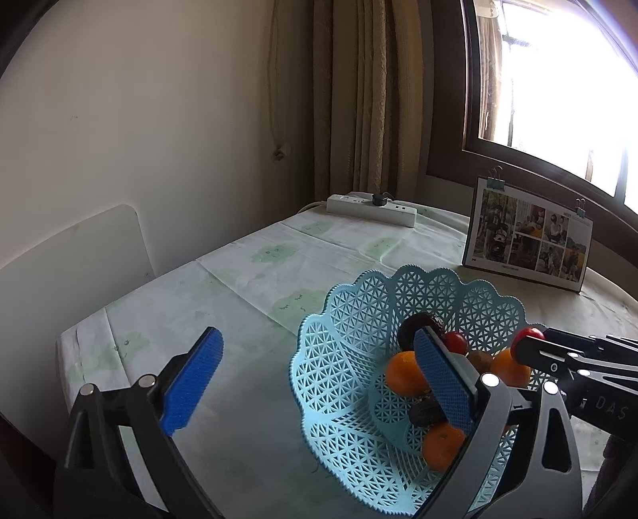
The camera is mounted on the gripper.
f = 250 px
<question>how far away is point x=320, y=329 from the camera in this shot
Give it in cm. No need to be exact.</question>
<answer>17</answer>
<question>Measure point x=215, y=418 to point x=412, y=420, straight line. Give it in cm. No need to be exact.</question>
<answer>14</answer>
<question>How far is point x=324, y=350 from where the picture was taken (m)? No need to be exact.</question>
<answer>0.17</answer>
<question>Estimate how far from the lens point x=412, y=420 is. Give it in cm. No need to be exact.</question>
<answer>13</answer>
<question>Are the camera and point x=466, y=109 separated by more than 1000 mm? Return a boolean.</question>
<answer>false</answer>
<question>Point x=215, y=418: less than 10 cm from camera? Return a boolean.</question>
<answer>false</answer>
